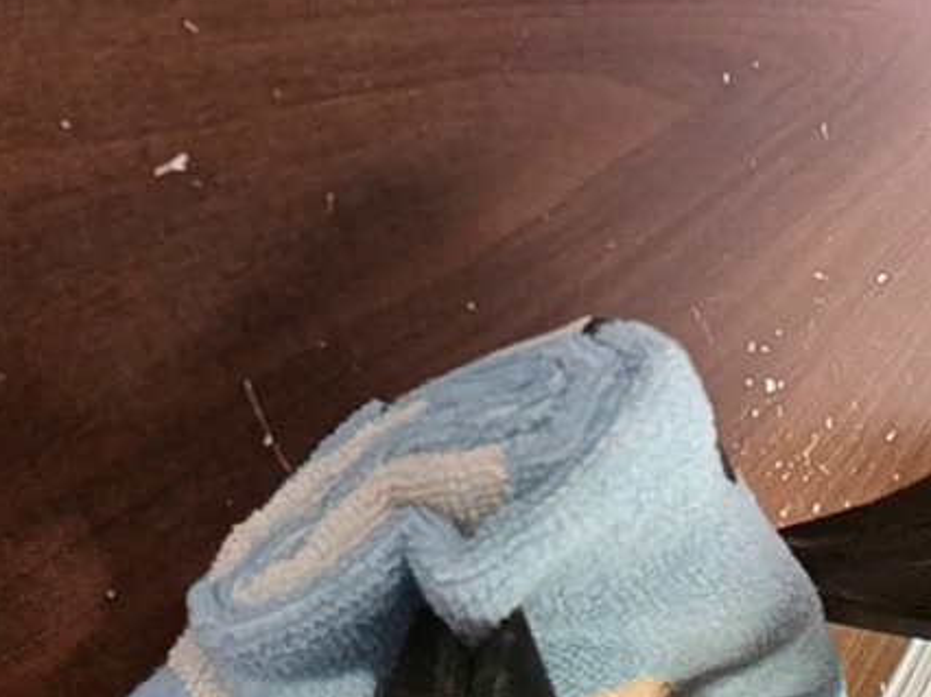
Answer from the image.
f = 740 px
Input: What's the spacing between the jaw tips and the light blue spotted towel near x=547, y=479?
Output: 3.0 centimetres
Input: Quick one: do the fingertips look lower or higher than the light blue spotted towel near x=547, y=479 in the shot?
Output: lower
